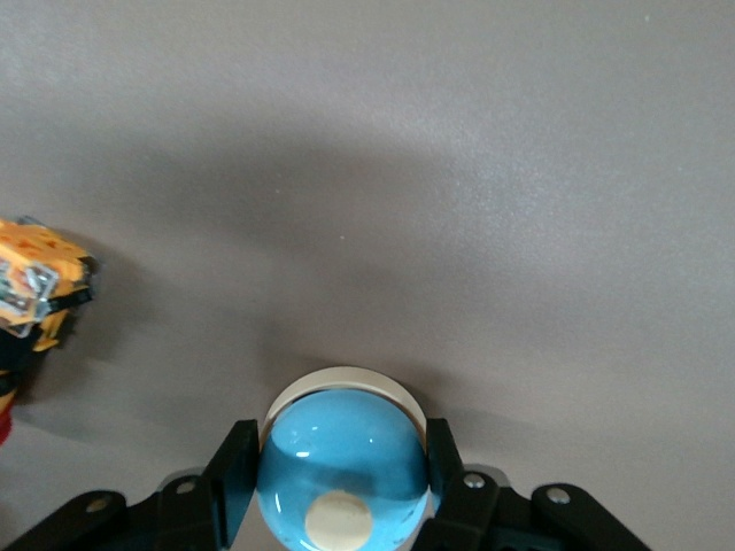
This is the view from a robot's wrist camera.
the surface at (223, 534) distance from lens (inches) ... 4.6
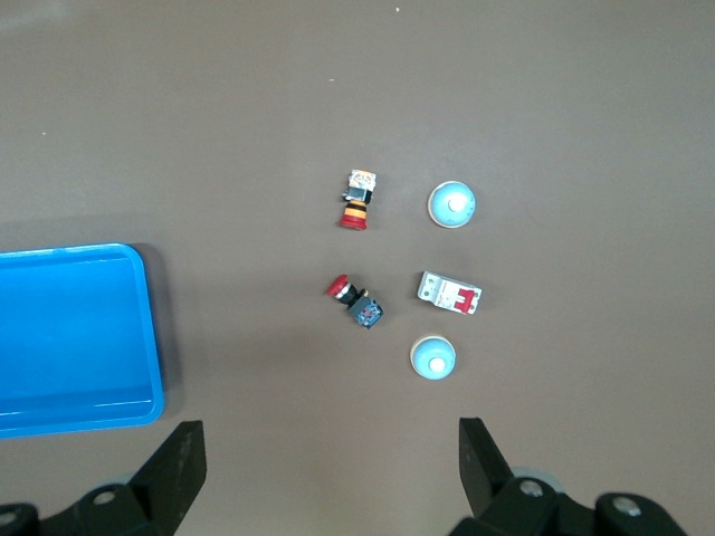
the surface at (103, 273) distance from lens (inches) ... 24.3
